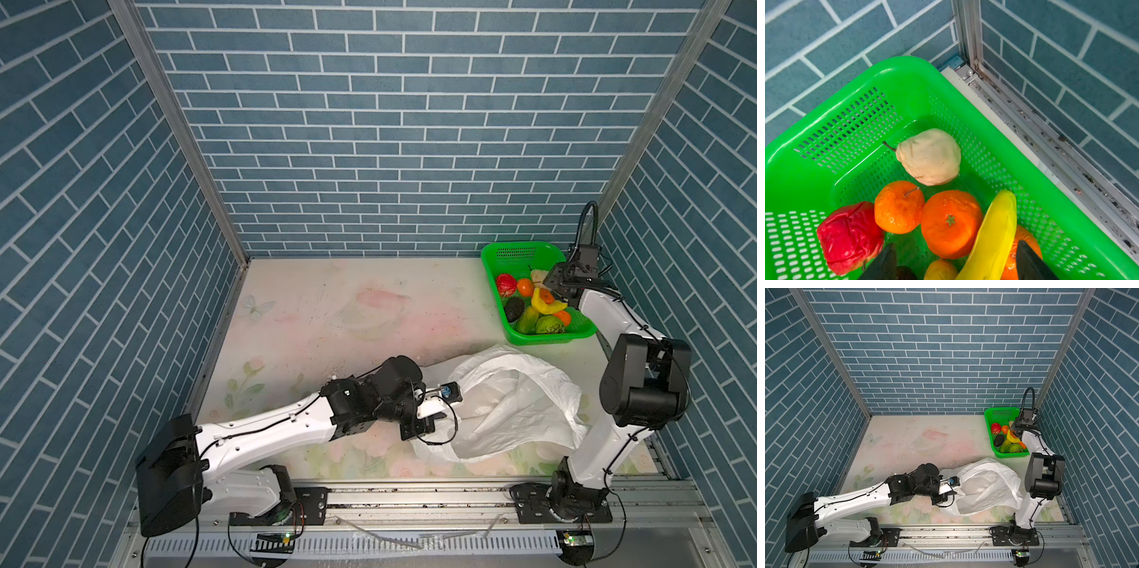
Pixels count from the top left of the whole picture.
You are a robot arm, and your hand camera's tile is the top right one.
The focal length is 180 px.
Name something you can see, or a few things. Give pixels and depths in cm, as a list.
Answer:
- yellow banana (992,243): 14.2 cm
- pale pear (930,157): 20.9 cm
- red fruit (850,238): 19.3 cm
- green basket (768,168): 21.7 cm

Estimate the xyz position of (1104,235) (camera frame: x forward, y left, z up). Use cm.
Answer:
(12.8, -11.0, -6.4)

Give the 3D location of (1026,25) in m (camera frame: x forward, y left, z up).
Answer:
(0.241, -0.098, 0.139)

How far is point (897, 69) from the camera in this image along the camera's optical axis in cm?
23.8

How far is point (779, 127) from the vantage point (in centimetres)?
27.6

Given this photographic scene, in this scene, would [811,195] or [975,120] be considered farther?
[811,195]

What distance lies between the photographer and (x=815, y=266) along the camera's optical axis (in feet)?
0.664

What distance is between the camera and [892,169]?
0.938ft

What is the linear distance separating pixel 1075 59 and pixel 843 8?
0.915 feet

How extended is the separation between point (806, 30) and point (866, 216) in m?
0.219

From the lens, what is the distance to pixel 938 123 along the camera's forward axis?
0.278 meters

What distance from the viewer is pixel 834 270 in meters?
0.191

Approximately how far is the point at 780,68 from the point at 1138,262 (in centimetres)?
50.0

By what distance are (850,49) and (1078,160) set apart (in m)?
0.379

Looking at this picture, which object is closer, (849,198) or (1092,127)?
(1092,127)

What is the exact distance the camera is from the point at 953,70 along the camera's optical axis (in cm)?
36.4

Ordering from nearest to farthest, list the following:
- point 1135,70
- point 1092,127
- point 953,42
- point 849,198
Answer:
point 1135,70, point 1092,127, point 849,198, point 953,42

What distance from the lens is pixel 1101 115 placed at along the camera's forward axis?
22.0cm
